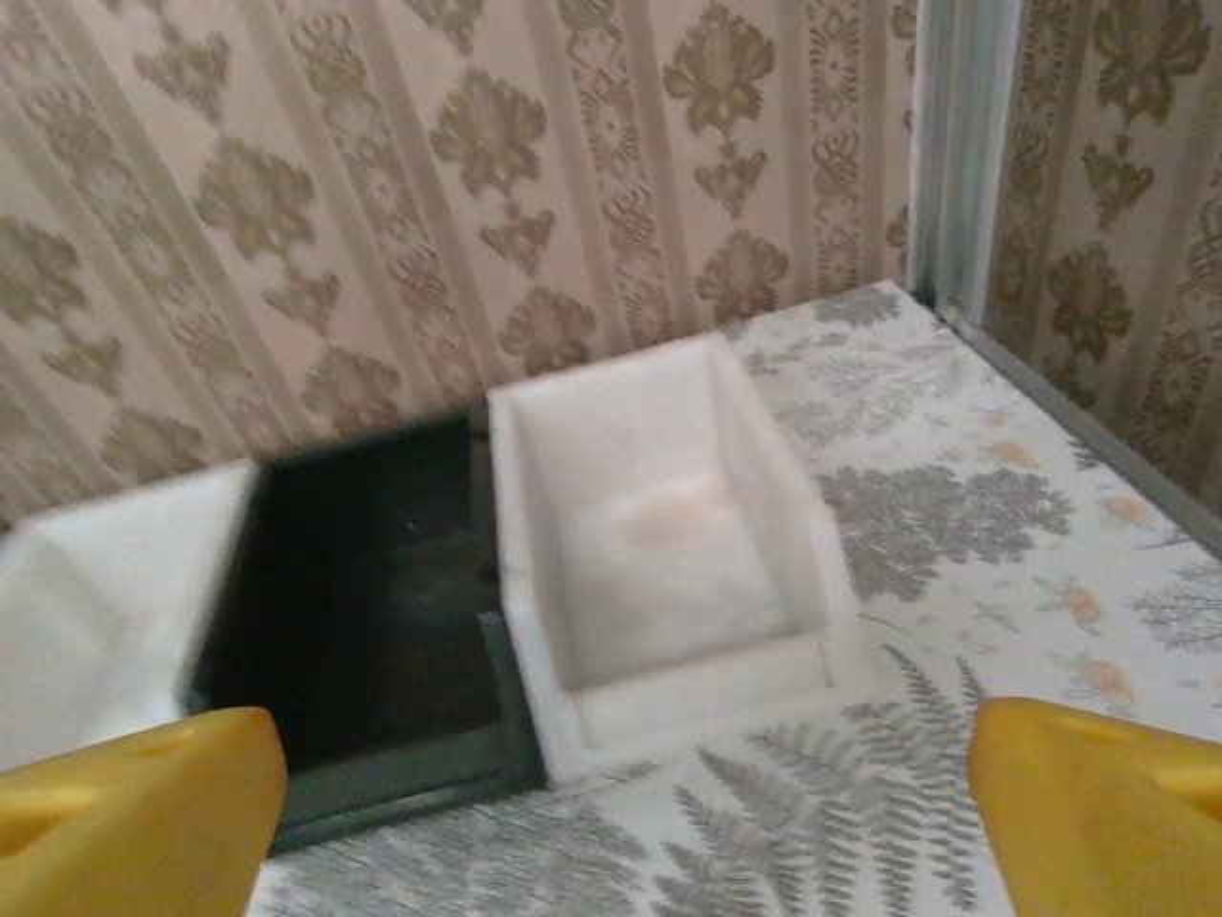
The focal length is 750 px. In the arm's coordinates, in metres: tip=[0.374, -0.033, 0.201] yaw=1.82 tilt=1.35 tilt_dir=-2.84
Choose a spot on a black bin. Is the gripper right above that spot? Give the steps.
Black bin: pixel (354, 593)
Spot straight below the gripper: below the image
Error right in the image: about -0.181 m
Error up in the image: about 0.216 m
Image right, in the arm's axes = (cos(yaw), sin(yaw)) = (cos(1.82), sin(1.82)) = (-0.247, 0.969)
Image up, in the arm's axes = (-sin(yaw), cos(yaw)) = (-0.969, -0.247)
Move = error right * image right + error up * image up = -0.181 * (-0.247, 0.969) + 0.216 * (-0.969, -0.247) = (-0.165, -0.229) m
Goal = tip + move = (0.374, -0.033) + (-0.165, -0.229) = (0.209, -0.262) m
Length of the move = sqrt((-0.165)^2 + (-0.229)^2) = 0.282 m
Lined up (within 0.02 m)? 0.282 >= 0.02, so no
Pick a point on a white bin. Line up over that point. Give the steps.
White bin: pixel (657, 554)
Spot straight below the gripper: below the image
Error right in the image: about -0.018 m
Error up in the image: about 0.212 m
Image right, in the arm's axes = (cos(yaw), sin(yaw)) = (cos(1.82), sin(1.82)) = (-0.247, 0.969)
Image up, in the arm's axes = (-sin(yaw), cos(yaw)) = (-0.969, -0.247)
Move = error right * image right + error up * image up = -0.018 * (-0.247, 0.969) + 0.212 * (-0.969, -0.247) = (-0.201, -0.070) m
Goal = tip + move = (0.374, -0.033) + (-0.201, -0.070) = (0.173, -0.103) m
Length of the move = sqrt((-0.201)^2 + (-0.070)^2) = 0.213 m
Lined up to begin with (within 0.02 m)? 0.213 >= 0.02, so no
